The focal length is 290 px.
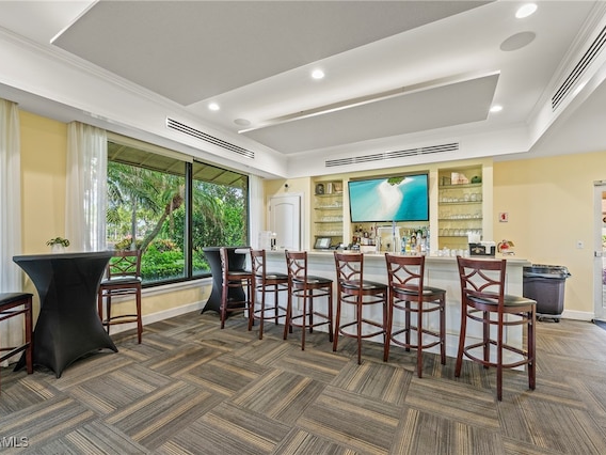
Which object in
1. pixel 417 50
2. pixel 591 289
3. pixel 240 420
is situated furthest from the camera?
pixel 591 289

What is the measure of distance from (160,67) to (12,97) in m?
1.36

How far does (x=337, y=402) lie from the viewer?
222 cm

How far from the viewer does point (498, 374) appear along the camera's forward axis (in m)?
2.25

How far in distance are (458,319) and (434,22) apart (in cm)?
271

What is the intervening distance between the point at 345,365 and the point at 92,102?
371 cm

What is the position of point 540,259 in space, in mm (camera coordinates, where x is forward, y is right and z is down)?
(4882, 3896, 518)

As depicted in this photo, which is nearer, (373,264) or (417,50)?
(417,50)

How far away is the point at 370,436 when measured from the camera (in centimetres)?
185

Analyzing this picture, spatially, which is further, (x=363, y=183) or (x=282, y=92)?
(x=363, y=183)

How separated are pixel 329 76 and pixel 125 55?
6.42 feet

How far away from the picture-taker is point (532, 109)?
12.7 ft

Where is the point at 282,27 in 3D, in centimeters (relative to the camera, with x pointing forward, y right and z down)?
(225, -16, -155)

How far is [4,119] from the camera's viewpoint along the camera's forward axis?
106 inches

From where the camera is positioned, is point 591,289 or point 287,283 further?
point 591,289

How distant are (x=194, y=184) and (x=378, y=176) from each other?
329 centimetres

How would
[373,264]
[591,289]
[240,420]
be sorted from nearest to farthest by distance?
1. [240,420]
2. [373,264]
3. [591,289]

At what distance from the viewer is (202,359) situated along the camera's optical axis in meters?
2.94

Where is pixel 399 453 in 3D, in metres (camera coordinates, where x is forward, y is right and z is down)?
(1.71, 0.56, 1.31)

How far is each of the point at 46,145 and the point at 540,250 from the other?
7043 millimetres

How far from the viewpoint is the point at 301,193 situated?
609 cm

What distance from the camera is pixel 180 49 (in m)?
2.54

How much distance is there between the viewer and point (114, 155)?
149 inches
